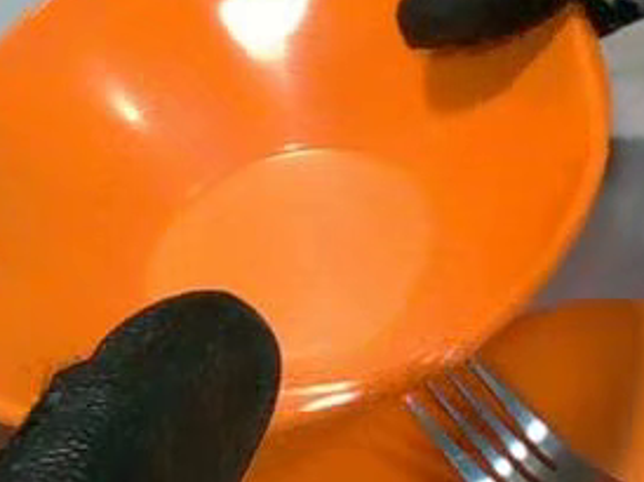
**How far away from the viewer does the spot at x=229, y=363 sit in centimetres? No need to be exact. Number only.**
9

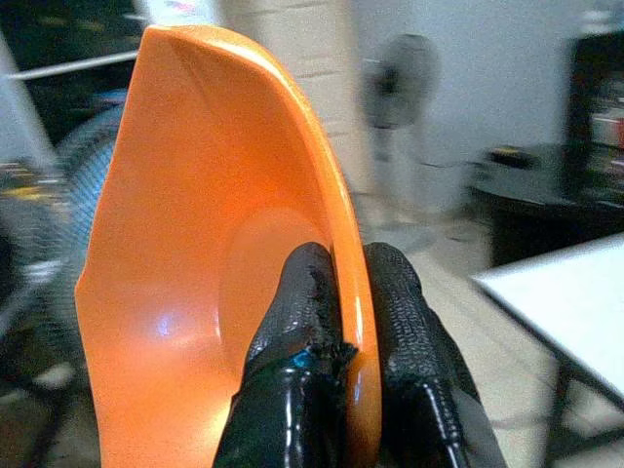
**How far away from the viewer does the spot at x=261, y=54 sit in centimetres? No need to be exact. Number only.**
8

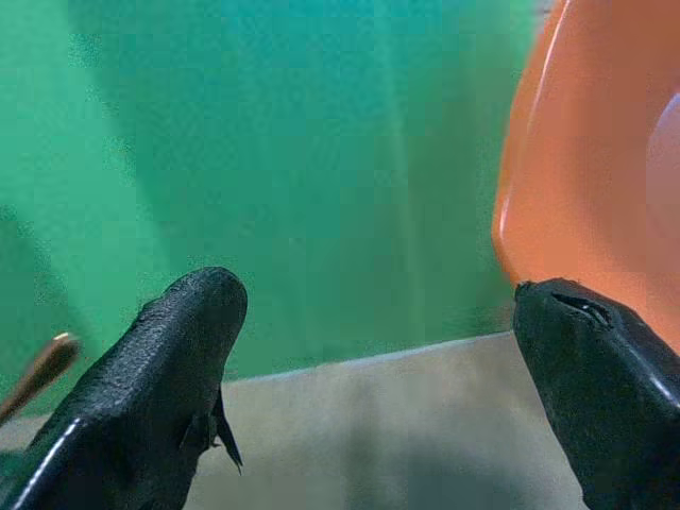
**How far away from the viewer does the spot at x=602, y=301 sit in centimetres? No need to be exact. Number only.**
8

